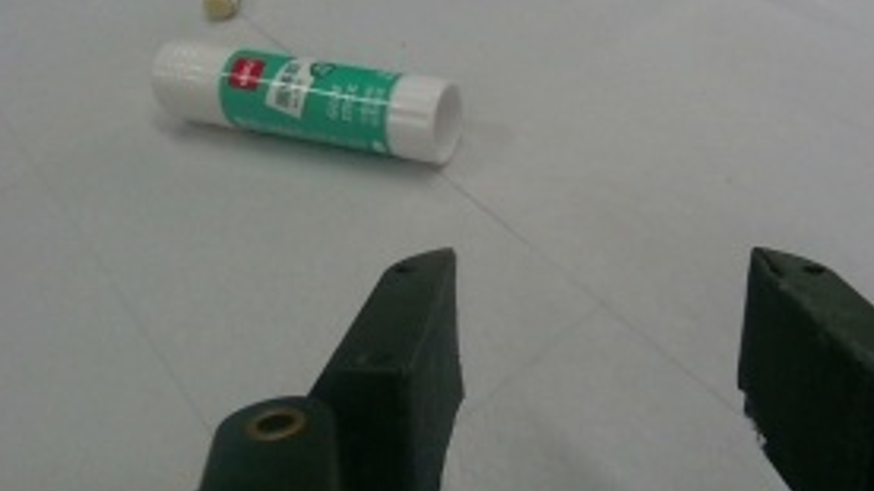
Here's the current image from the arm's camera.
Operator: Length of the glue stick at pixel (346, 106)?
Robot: My estimate is 10 centimeters.
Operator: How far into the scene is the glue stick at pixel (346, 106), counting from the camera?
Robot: That's 20 centimeters.
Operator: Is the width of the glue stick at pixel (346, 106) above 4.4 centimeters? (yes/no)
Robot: no
